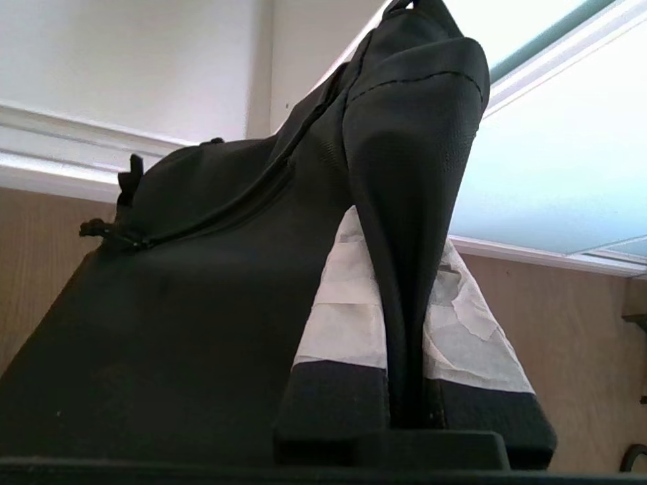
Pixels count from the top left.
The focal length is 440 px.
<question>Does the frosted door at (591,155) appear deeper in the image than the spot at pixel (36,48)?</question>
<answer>No</answer>
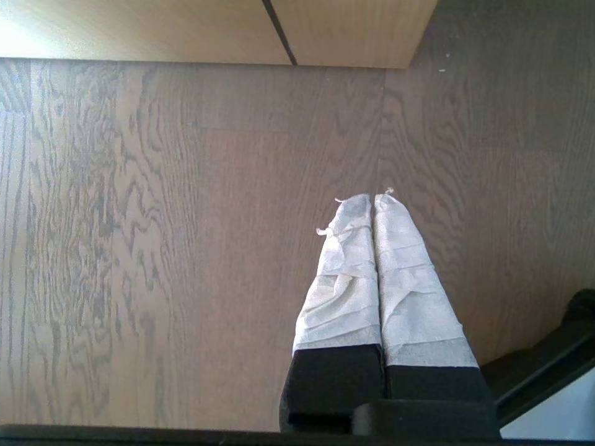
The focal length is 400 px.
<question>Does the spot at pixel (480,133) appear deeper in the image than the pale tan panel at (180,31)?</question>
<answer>Yes</answer>
